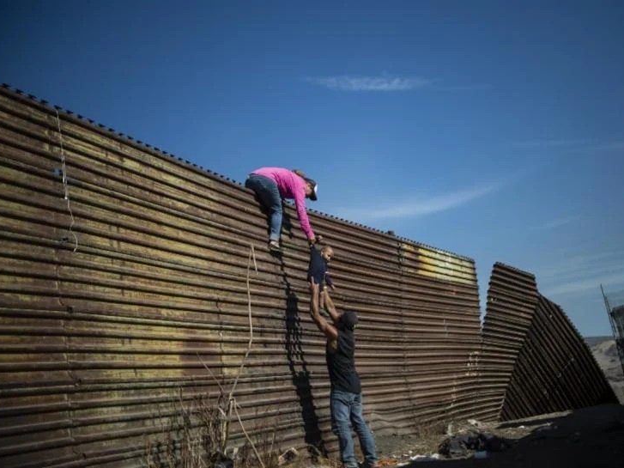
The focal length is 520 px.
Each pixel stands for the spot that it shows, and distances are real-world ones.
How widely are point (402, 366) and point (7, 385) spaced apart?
5930mm

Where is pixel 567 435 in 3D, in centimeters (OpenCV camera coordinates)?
(367, 290, 721)

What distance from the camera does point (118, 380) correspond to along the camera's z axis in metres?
4.24

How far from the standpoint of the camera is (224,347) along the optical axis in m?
5.25

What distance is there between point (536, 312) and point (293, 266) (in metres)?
8.00

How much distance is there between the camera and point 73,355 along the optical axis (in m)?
3.98

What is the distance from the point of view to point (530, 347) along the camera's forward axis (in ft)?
38.7

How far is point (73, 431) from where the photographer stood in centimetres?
388

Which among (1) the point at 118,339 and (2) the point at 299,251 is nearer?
(1) the point at 118,339

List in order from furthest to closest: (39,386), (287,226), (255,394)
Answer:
(287,226) > (255,394) > (39,386)

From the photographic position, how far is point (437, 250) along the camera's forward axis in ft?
32.5

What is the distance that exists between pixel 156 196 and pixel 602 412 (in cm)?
910

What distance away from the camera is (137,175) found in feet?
16.0

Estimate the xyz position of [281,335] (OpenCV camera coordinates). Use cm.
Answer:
(-35, 117, 604)

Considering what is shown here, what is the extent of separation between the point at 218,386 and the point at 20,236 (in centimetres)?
225

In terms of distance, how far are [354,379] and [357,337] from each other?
171cm

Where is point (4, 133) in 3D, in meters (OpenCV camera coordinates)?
(-2.20, -0.72, 3.93)

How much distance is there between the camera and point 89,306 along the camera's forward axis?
4168 mm

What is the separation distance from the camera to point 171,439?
4.48m

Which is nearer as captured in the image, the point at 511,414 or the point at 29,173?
the point at 29,173

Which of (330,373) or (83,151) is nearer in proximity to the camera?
(83,151)

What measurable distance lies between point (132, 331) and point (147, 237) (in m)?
0.85

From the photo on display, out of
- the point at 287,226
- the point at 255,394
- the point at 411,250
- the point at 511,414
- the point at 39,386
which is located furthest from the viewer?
the point at 511,414
